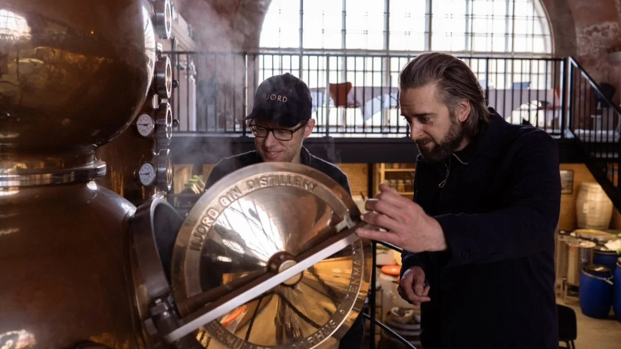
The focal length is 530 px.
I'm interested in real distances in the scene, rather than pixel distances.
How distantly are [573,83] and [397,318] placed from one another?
3.82 metres

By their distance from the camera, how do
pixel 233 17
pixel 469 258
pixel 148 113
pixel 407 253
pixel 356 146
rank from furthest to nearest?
pixel 233 17 > pixel 356 146 > pixel 148 113 > pixel 407 253 > pixel 469 258

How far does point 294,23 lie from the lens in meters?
10.8

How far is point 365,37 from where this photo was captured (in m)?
11.2

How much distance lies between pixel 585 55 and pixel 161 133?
1032cm

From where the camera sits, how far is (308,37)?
10.9 metres

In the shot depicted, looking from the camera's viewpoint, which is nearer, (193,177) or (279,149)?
(279,149)

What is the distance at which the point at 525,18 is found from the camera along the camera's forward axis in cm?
1137

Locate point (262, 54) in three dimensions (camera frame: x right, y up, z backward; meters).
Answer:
(-0.50, 1.25, -5.57)

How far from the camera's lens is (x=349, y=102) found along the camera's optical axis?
8.46 meters

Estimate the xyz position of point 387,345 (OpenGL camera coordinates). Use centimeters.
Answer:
(76, -169, -530)

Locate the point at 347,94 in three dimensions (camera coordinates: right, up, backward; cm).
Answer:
(55, 119, -796)

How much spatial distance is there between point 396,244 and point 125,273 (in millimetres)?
373

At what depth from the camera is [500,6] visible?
11.4 meters

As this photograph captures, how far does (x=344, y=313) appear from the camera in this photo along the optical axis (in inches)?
26.1

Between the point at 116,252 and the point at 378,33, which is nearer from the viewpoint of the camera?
the point at 116,252

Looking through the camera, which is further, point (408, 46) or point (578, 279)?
point (408, 46)

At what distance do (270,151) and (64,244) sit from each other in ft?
3.72

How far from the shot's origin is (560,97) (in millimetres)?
7391

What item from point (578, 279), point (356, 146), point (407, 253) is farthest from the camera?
point (578, 279)

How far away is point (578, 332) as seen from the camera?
20.5 feet

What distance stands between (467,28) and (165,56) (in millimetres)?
10028

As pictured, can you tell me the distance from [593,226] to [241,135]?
7343 mm
